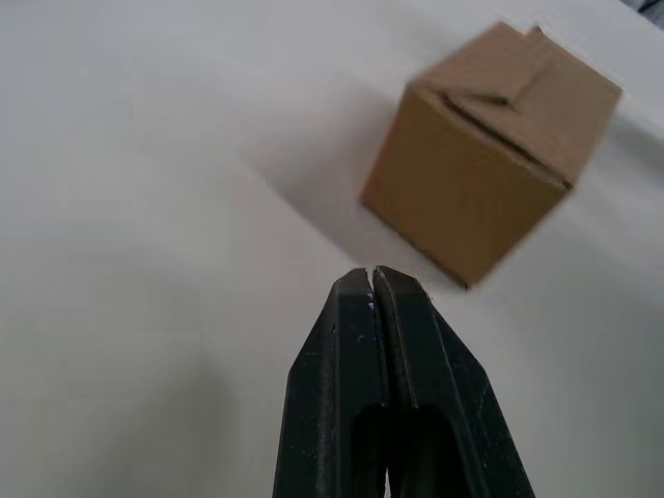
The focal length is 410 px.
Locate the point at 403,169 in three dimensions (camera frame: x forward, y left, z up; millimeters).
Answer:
(161, -28, 31)

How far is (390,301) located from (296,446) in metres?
0.03

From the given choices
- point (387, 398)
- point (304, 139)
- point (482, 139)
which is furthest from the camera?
point (304, 139)

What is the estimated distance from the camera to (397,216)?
176 millimetres

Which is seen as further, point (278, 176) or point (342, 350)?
point (278, 176)

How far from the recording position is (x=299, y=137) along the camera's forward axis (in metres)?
0.20

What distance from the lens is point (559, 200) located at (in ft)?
0.44

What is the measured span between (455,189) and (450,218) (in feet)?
0.04

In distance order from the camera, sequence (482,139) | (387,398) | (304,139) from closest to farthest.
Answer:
(387,398) → (482,139) → (304,139)

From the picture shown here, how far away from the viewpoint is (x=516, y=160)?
5.33 inches

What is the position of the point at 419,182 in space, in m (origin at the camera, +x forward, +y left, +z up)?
(0.160, -0.034, 0.026)

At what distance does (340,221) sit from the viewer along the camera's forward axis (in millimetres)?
177

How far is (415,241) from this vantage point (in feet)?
0.58

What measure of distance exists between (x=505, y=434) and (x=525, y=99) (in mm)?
139

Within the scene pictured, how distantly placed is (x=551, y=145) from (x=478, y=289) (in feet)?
0.21

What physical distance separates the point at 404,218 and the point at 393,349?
4.55 inches

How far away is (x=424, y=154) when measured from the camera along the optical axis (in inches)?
6.00

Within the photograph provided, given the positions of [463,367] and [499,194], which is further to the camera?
[499,194]

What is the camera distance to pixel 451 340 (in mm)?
67

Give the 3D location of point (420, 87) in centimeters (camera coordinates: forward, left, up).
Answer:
(14.2, -3.1, 5.6)

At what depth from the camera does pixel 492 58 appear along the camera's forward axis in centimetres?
16.7

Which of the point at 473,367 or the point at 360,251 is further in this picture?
the point at 360,251
